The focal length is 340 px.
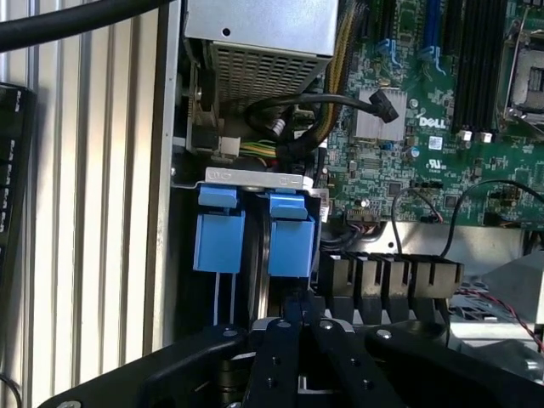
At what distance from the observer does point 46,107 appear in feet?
0.926

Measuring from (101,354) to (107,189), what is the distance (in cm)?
15.5

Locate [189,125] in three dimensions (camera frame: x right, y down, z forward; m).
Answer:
(-0.039, -0.039, 0.158)

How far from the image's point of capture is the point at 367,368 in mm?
82

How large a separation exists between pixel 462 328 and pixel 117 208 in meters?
0.296

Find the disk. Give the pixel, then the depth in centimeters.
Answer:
(292,236), 15.7 centimeters

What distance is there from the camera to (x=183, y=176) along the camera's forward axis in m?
0.150

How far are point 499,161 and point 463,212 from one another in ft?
0.200

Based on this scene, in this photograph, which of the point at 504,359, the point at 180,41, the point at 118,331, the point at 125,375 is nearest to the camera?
the point at 125,375

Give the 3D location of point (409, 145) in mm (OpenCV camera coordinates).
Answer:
(126, -57, 306)

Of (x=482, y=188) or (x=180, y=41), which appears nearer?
(x=180, y=41)

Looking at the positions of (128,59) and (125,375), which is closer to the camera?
(125,375)

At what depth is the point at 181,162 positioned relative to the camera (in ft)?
0.492

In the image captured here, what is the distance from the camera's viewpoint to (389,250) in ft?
1.063

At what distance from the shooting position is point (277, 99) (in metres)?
0.206

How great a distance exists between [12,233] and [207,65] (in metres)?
0.231

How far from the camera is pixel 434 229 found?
1.074 ft

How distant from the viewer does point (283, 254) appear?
0.515 feet
